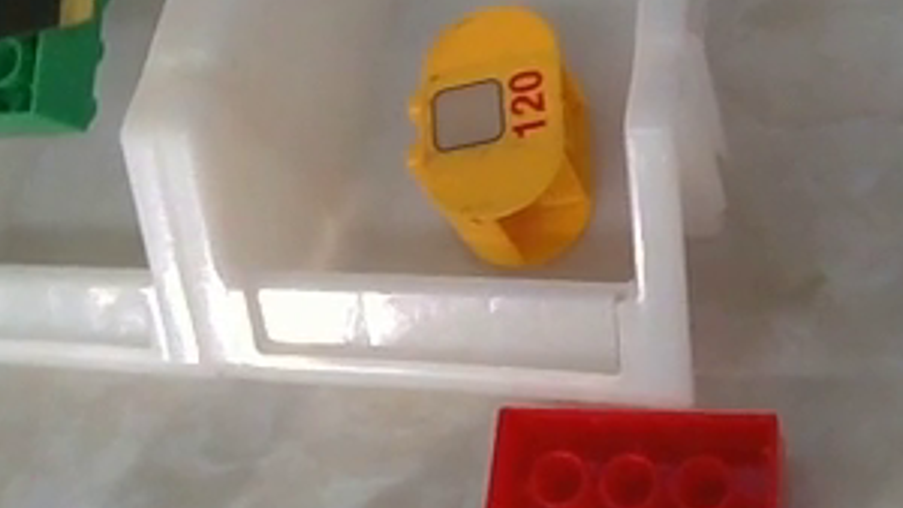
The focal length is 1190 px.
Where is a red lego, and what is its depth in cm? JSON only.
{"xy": [654, 491], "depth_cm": 25.6}
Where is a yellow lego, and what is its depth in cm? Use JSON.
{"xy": [501, 130], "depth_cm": 30.0}
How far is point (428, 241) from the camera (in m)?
0.329
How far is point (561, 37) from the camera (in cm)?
35.1
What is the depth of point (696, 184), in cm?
27.1
